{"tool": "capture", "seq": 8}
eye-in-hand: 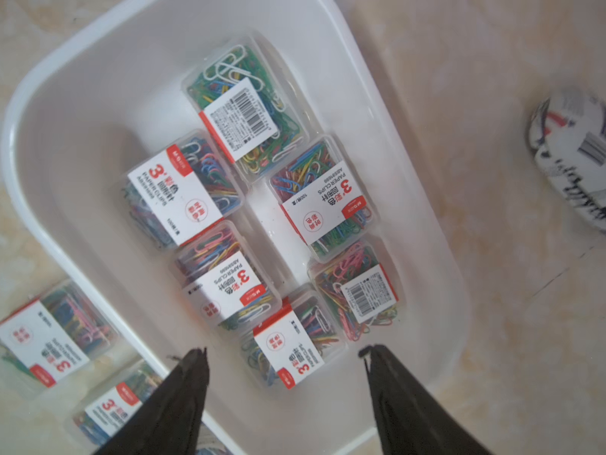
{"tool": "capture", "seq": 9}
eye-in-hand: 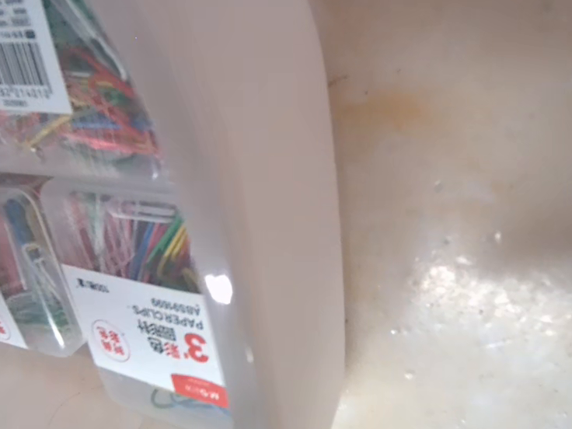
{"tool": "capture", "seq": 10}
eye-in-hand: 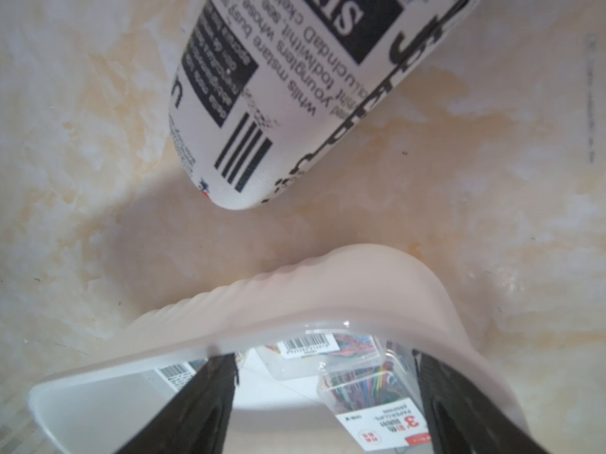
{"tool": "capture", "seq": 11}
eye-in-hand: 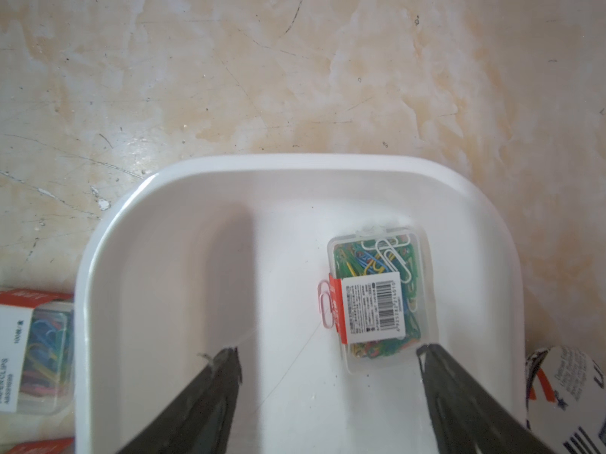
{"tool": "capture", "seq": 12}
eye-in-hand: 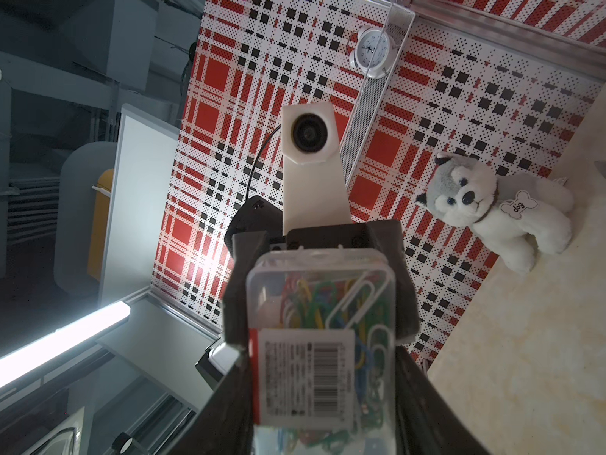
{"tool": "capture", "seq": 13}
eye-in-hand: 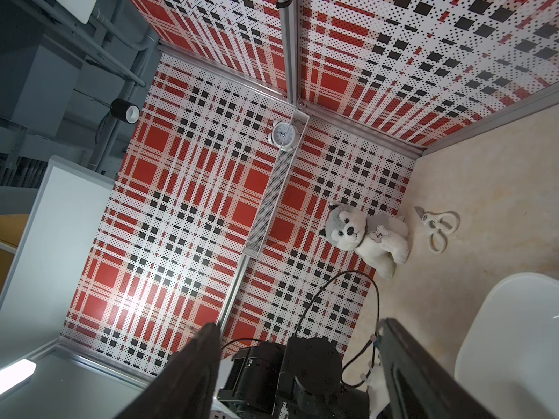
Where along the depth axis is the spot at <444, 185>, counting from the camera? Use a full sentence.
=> The z-distance from the camera to the spot at <444, 185> is 53.2 centimetres.
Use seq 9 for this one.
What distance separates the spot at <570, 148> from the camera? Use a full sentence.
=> The distance between the camera and the spot at <570, 148> comes out to 10.1 centimetres.
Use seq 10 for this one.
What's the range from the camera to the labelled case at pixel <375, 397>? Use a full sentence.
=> The labelled case at pixel <375, 397> is at a depth of 15.3 centimetres.
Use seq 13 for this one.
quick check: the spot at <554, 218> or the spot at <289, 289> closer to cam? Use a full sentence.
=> Out of the spot at <554, 218> and the spot at <289, 289>, closest to the camera is the spot at <554, 218>.
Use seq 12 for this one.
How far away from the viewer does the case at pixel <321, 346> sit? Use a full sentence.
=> The case at pixel <321, 346> has a depth from the camera of 8.2 centimetres.
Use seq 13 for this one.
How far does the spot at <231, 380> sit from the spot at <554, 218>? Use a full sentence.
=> The vector from the spot at <554, 218> to the spot at <231, 380> has a length of 47.5 centimetres.
